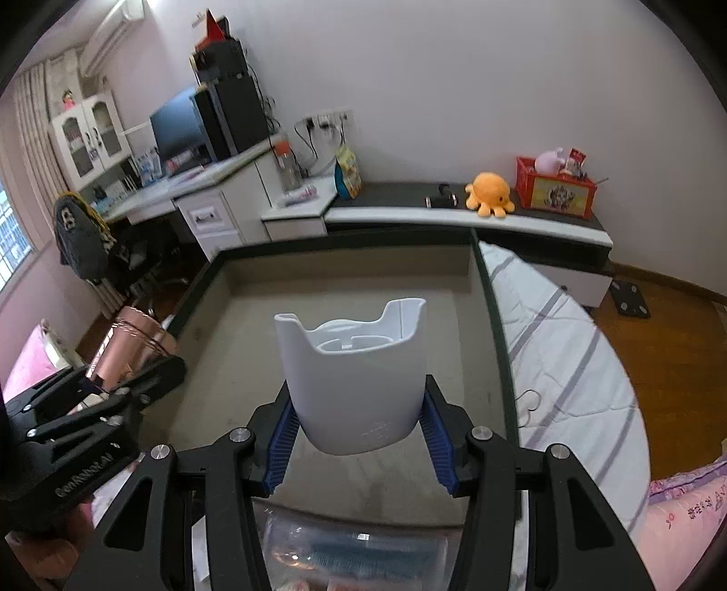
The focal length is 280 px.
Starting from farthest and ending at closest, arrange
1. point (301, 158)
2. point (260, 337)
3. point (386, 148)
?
point (301, 158) > point (386, 148) > point (260, 337)

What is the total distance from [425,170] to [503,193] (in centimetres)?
42.6

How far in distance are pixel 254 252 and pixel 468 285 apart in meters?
0.23

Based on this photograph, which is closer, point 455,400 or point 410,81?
point 455,400

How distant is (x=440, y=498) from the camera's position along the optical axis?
0.463 feet

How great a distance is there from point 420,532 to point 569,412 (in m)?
0.15

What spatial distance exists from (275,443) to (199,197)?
1165 mm

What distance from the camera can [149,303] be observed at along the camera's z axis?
4.913 ft

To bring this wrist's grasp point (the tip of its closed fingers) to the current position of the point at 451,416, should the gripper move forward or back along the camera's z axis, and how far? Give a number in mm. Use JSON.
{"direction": "back", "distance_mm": 44}

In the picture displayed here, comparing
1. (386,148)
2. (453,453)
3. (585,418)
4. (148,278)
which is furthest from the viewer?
(148,278)

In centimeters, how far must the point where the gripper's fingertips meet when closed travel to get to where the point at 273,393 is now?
11.7

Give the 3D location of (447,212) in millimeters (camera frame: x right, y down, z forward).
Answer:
(327, -365, 947)

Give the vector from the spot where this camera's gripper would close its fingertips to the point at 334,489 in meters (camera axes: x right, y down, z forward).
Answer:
(-0.017, 0.080, 0.028)

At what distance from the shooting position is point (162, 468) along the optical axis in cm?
5.5

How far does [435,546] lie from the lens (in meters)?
0.09

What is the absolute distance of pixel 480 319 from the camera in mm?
206

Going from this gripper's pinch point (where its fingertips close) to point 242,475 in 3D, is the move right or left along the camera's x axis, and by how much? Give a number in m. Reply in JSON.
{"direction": "left", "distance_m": 0.033}

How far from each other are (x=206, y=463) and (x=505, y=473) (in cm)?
8.4

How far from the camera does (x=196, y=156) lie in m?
1.27

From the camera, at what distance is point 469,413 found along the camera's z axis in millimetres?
177

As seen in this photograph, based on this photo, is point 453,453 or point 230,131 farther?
point 230,131

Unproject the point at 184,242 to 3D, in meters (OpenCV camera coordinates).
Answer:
(-1.425, -0.568, 1.941)

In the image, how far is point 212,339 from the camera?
0.27 metres

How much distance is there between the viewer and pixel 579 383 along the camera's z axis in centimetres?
16.7

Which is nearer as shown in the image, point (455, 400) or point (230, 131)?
point (455, 400)

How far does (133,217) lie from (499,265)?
1707 mm

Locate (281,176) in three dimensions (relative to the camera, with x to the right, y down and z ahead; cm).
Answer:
(-37.3, -65.7, 121.9)
